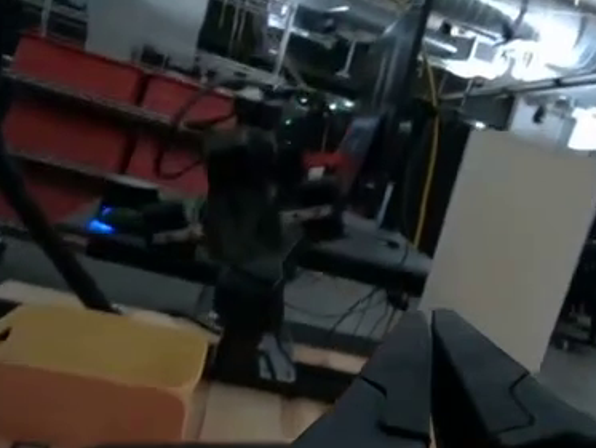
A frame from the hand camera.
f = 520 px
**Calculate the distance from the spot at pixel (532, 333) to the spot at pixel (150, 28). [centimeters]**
407.9 cm.

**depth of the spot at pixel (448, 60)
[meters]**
4.795 m.

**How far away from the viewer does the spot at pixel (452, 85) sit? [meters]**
4.842 m.

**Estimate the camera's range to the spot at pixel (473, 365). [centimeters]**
7.5 cm.

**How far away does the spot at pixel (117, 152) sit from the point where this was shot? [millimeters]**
2834 mm.

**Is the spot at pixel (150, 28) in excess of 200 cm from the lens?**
Yes.

